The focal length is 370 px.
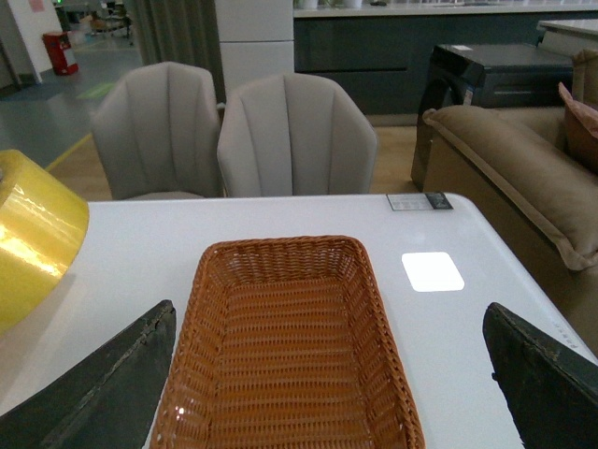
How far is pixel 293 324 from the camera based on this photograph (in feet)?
1.678

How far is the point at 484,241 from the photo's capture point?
2.335 feet

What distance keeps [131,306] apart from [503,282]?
1.968 ft

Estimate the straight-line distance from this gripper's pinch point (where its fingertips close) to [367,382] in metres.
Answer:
0.365

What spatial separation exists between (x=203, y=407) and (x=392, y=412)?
0.659 feet

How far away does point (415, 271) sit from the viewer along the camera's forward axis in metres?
0.628

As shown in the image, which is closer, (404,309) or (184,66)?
(404,309)

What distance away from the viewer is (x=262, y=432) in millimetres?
390

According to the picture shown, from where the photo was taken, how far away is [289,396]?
1.394 ft

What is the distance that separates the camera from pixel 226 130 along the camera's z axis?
3.461ft

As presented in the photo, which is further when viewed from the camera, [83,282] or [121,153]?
[121,153]

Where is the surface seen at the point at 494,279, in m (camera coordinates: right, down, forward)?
(0.331, 0.085, 0.624)

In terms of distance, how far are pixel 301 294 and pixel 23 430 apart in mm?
508

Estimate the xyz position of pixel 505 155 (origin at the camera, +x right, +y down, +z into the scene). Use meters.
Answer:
(0.647, -0.229, 1.159)

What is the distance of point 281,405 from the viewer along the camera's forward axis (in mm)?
417

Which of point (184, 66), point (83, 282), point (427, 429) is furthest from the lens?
point (184, 66)

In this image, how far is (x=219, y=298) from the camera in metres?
0.531

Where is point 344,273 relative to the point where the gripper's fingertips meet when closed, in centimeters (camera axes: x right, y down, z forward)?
(6.2, 4.7, 47.3)

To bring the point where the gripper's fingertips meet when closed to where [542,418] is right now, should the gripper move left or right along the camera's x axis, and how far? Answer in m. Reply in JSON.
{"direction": "right", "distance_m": 0.044}

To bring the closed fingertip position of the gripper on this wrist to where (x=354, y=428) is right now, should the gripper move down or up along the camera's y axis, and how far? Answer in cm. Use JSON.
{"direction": "down", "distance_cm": 19.0}

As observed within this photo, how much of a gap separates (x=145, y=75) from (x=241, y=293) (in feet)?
3.607

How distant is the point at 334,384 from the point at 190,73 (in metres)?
1.198

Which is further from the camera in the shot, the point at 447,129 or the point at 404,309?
the point at 447,129

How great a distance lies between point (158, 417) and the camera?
34.8 centimetres

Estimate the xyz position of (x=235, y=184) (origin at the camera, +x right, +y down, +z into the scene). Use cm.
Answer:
(-18.2, -12.7, 107.8)

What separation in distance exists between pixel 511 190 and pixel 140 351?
120.9 centimetres

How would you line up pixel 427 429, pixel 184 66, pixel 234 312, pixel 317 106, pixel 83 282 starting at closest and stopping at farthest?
pixel 427 429, pixel 234 312, pixel 83 282, pixel 317 106, pixel 184 66
